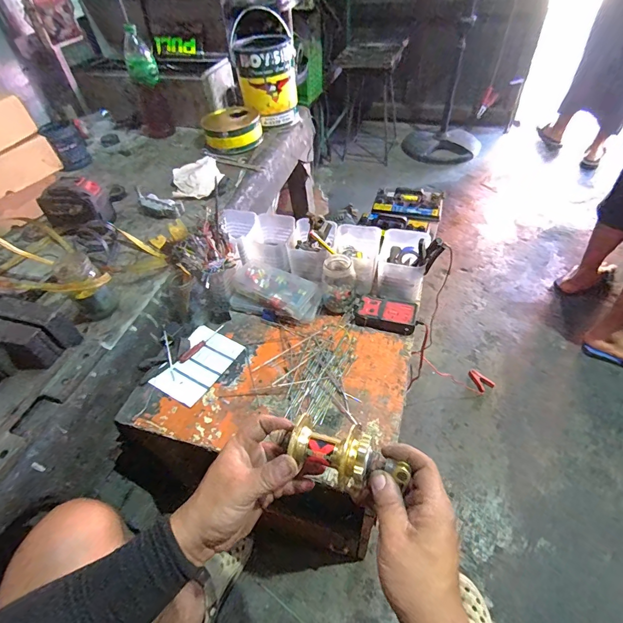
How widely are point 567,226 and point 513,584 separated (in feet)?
4.516

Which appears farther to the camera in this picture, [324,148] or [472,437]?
[324,148]

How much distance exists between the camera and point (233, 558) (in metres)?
0.809

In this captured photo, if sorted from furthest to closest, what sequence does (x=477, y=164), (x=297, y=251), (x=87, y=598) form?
1. (x=477, y=164)
2. (x=297, y=251)
3. (x=87, y=598)

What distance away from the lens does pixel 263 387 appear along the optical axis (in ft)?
2.029

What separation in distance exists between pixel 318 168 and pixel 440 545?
2.001 m

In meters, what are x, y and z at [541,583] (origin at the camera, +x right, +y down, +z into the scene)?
(0.493, 0.583, 0.800)

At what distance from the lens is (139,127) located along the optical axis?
45.65 inches

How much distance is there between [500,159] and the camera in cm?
198.4

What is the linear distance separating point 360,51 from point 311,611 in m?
2.127

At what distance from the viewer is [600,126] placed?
1.809 metres

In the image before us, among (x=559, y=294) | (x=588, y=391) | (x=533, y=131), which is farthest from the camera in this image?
(x=533, y=131)

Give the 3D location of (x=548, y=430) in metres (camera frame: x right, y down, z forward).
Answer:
(0.640, 0.322, 1.008)

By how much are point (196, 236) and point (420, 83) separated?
2.132 m

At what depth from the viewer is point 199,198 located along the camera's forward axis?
90.3cm

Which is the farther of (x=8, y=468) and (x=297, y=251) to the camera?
(x=297, y=251)

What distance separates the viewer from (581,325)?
124.5cm

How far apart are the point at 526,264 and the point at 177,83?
1.375 m

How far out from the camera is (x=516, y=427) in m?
1.027

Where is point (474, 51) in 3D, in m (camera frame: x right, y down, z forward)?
(0.791, -1.262, 1.811)

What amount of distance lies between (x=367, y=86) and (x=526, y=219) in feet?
3.557

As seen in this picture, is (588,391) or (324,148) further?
(324,148)

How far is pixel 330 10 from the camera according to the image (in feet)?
5.842
